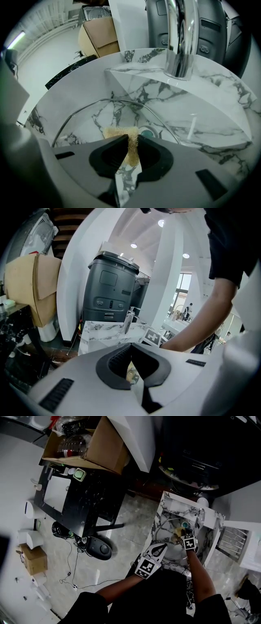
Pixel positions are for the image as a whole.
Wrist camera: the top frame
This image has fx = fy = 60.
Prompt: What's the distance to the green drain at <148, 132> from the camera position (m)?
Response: about 0.154 m

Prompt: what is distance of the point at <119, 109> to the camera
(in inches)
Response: about 8.8 in

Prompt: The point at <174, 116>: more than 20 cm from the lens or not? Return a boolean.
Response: false

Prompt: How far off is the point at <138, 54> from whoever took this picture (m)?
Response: about 0.144 m

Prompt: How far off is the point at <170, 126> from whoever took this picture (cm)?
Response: about 11.8 cm

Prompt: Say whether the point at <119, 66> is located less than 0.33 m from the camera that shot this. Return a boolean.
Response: true

